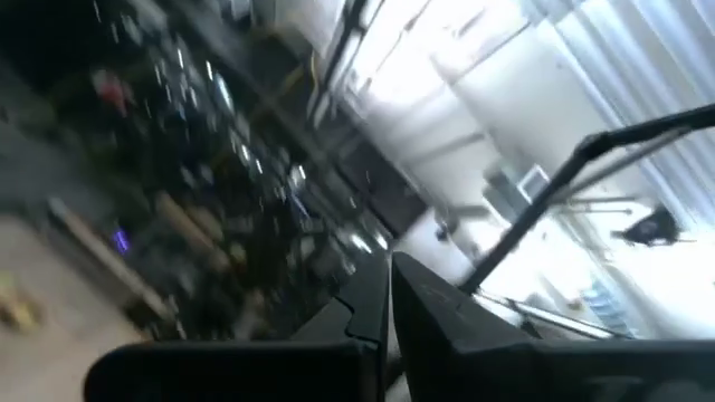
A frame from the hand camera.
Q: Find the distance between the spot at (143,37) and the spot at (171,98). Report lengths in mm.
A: 708 millimeters
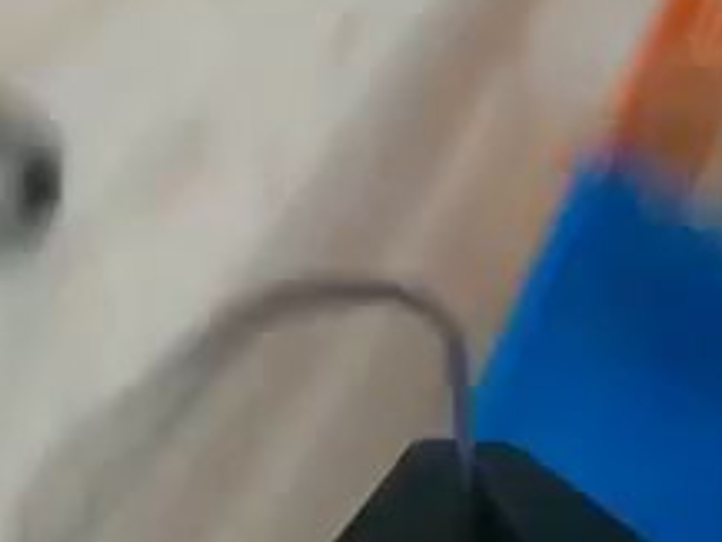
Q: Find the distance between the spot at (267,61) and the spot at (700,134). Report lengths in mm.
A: 182 millimeters
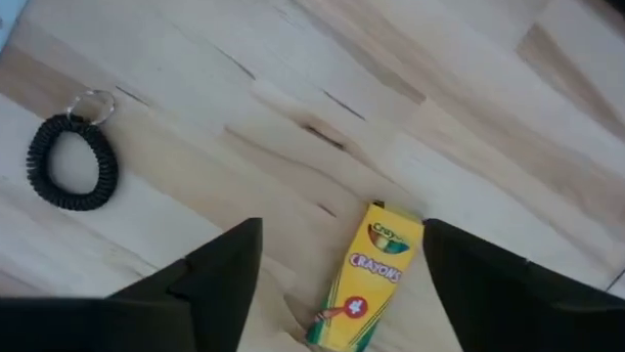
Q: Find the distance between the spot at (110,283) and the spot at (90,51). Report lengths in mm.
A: 137 millimeters
